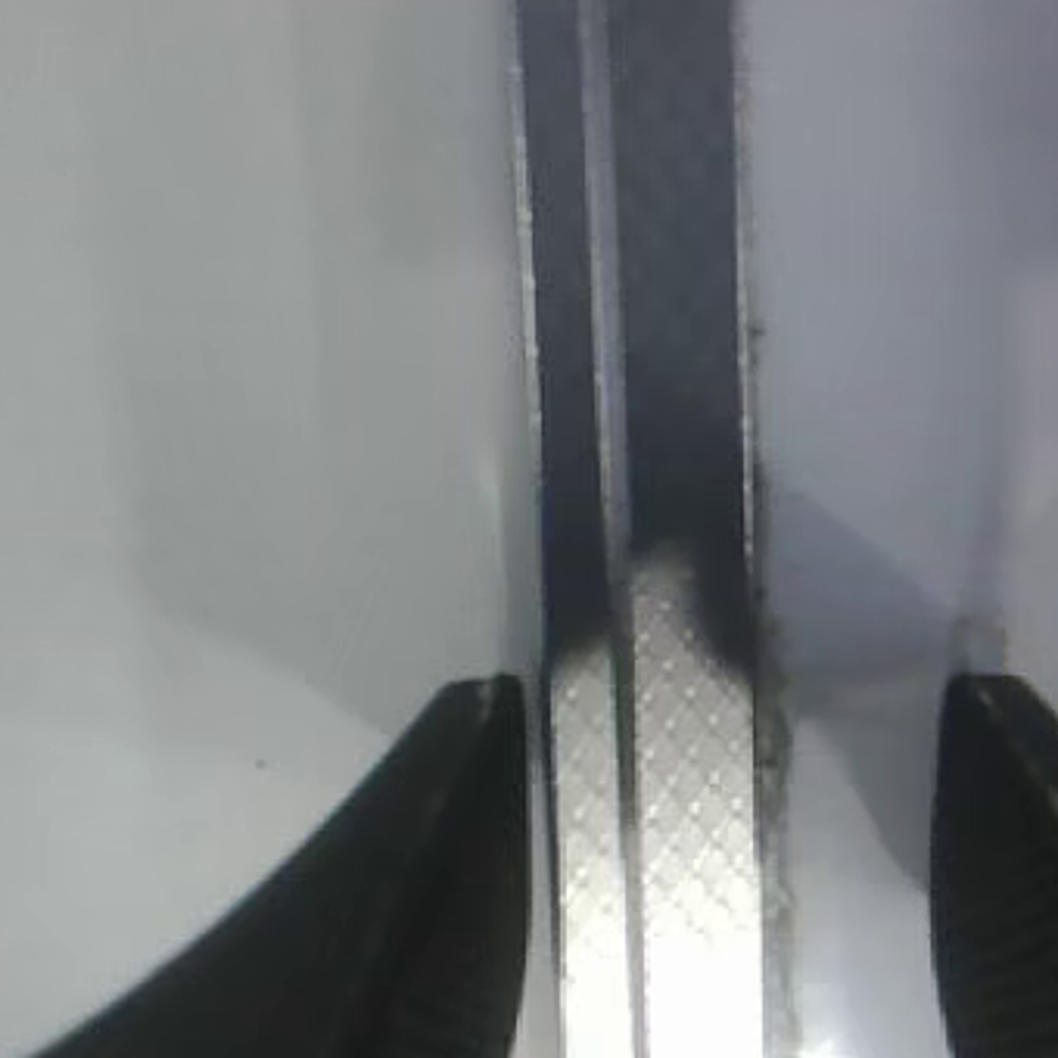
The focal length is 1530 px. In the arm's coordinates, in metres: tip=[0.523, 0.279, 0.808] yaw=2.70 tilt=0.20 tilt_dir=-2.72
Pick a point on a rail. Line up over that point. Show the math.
Rail: at (655, 935)
Spot straight below the gripper: (732, 787)
Gap right in the image ≈ -0.006 m
Gap up in the image ≈ -0.011 m
Image right, in the arm's axes = (cos(yaw), sin(yaw)) = (cos(2.70), sin(2.70)) = (-0.904, 0.427)
Image up, in the arm's axes = (-sin(yaw), cos(yaw)) = (-0.427, -0.904)
Move = gap right × image right + gap up × image up = -0.006 × (-0.904, 0.427) + (-0.011) × (-0.427, -0.904) = (0.010, 0.007) m
New position = tip + move = (0.523, 0.279) + (0.010, 0.007) = (0.533, 0.286) m
Distance to move = √(0.010² + 0.007²) = 0.012 m
Lined up to begin with (within 0.02 m)? 0.012 < 0.02, so yes
